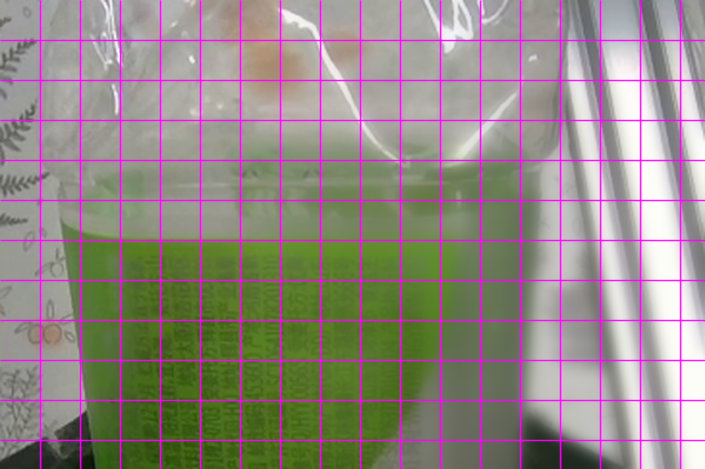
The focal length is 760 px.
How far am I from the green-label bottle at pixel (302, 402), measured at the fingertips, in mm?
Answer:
79 mm
